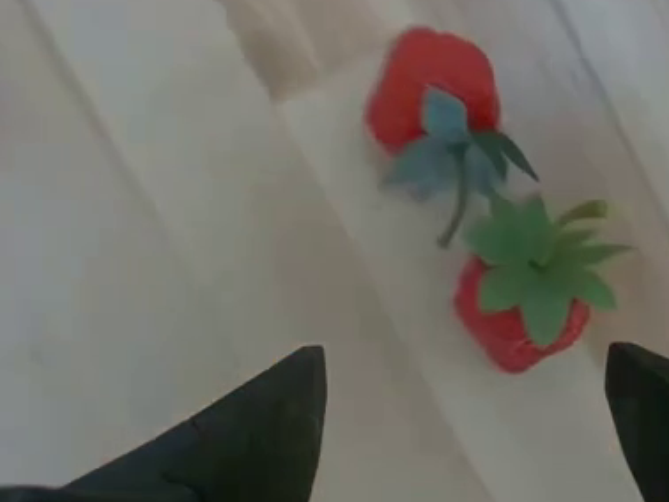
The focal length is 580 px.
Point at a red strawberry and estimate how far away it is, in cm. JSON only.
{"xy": [439, 60], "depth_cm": 13.2}
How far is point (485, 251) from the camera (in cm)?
13.6
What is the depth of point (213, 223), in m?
0.157
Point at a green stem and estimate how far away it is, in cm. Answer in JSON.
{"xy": [448, 239], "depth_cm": 15.6}
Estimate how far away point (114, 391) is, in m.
0.162
